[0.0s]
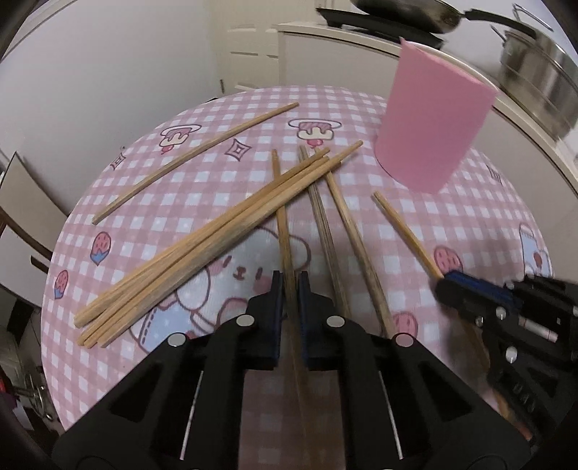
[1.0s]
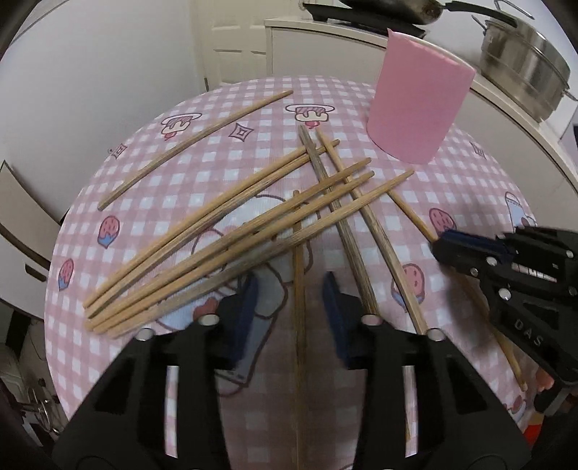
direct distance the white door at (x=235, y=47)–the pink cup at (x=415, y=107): 129.3 cm
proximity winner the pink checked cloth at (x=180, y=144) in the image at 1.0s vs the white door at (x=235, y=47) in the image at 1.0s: The pink checked cloth
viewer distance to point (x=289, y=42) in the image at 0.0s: 38.4 cm
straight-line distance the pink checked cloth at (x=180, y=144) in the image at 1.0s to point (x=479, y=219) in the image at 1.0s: 29.2 cm
